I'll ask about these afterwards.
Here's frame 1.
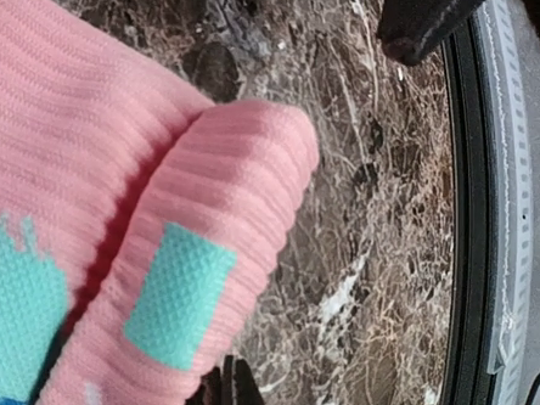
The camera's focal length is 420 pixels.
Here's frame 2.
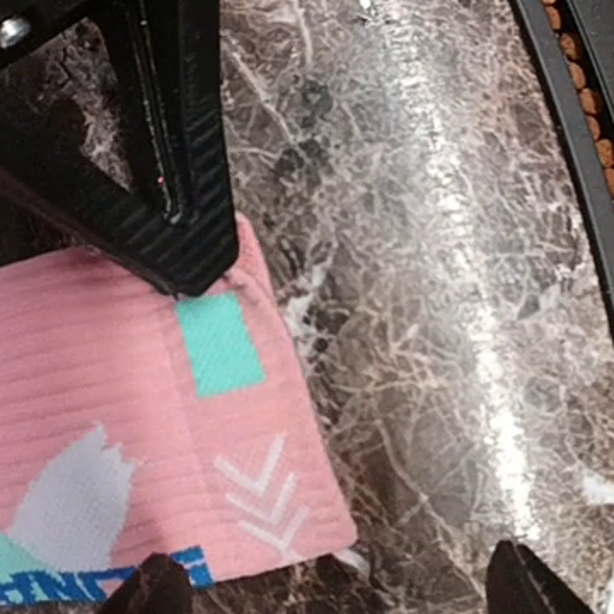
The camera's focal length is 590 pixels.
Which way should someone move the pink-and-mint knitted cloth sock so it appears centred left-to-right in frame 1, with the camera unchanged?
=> right
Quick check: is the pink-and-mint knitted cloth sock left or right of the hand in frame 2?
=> left
